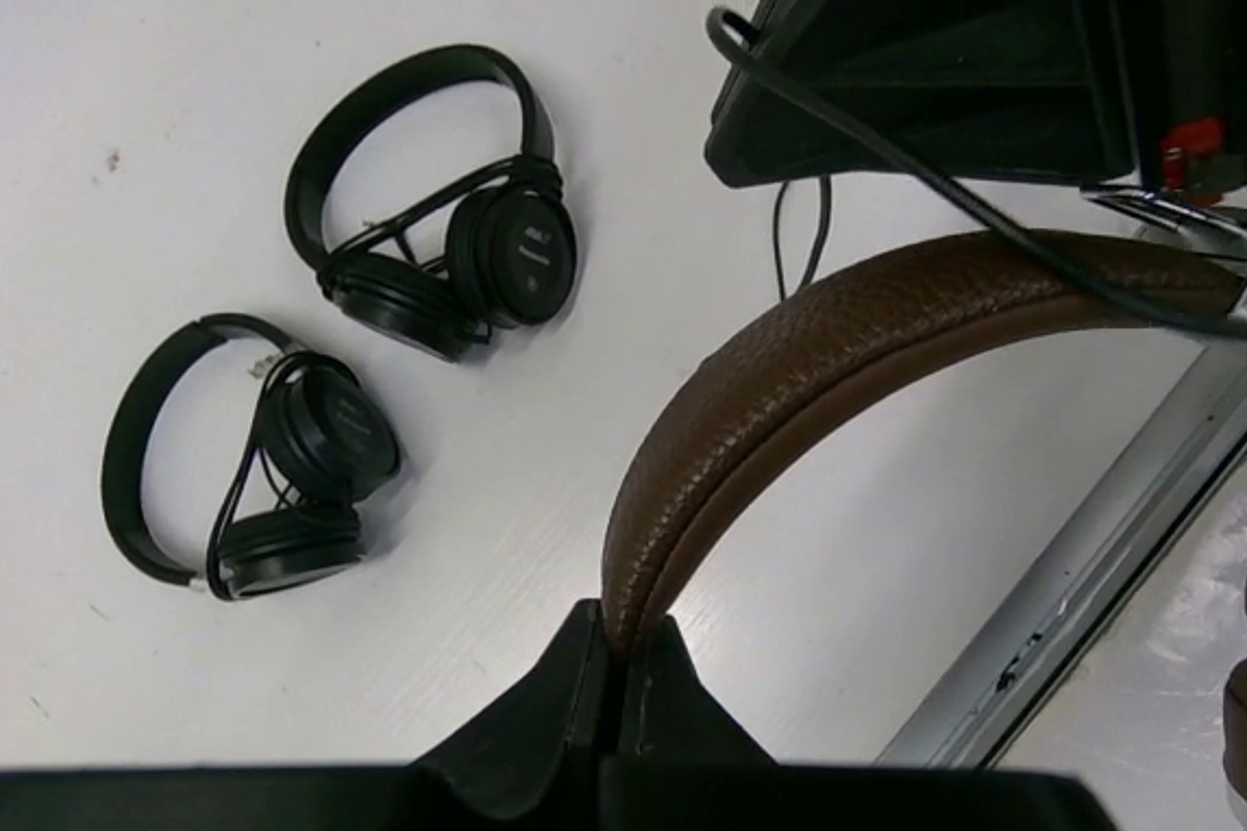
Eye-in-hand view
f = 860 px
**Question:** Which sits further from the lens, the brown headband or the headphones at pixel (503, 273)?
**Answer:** I think the headphones.

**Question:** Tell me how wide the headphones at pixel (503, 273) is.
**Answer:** Approximately 13.7 cm.

